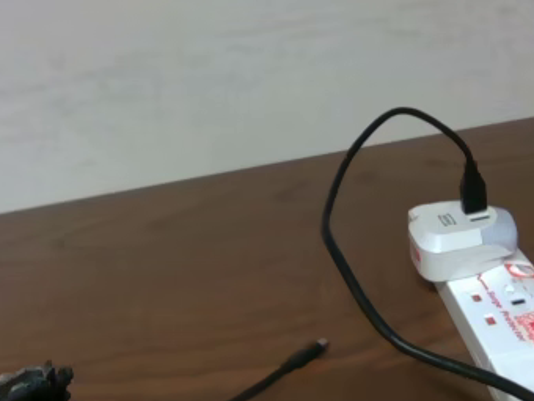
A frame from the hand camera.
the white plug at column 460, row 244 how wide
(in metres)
0.070
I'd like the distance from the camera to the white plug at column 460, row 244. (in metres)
0.330
